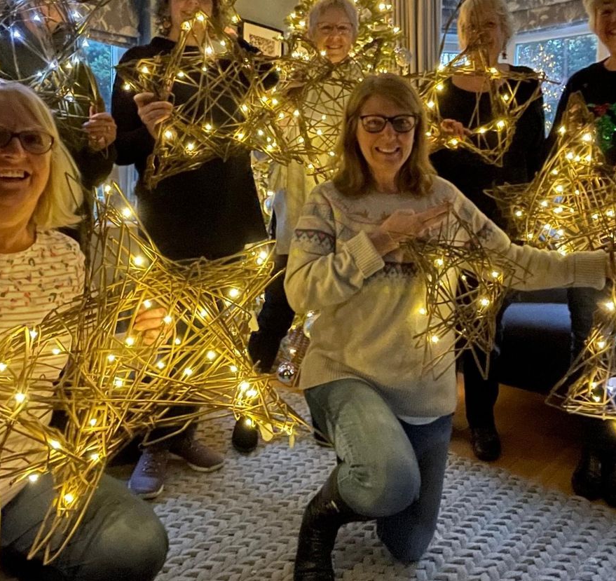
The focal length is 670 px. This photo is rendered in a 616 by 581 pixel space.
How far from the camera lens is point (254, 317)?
46.8 inches

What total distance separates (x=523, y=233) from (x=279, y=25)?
3293 millimetres

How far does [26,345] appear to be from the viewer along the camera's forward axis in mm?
815

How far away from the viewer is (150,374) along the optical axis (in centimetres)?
90

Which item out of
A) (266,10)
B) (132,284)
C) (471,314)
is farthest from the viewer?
(266,10)

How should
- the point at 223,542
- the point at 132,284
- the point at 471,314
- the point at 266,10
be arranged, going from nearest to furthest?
the point at 132,284 → the point at 471,314 → the point at 223,542 → the point at 266,10

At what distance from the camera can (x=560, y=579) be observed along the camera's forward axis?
1.59 meters

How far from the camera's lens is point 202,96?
170 cm

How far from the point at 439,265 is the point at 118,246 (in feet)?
2.25

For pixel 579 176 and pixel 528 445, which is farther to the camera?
pixel 528 445

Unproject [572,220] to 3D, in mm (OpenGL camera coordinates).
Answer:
(583, 154, -1511)

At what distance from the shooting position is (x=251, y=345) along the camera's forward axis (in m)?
2.49

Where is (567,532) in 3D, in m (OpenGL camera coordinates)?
(0.70, -0.66, -1.82)

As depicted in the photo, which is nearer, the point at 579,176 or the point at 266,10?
the point at 579,176

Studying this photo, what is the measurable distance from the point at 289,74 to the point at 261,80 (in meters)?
0.12

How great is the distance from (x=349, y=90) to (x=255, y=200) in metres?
0.52

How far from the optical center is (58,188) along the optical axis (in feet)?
4.19

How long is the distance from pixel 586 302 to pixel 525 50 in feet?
10.9

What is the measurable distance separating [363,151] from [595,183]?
503 millimetres

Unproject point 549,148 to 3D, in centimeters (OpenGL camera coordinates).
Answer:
(74, 44, -212)

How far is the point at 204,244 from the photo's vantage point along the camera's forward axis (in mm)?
1951

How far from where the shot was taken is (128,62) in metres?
1.83

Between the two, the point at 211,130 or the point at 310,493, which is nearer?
the point at 211,130
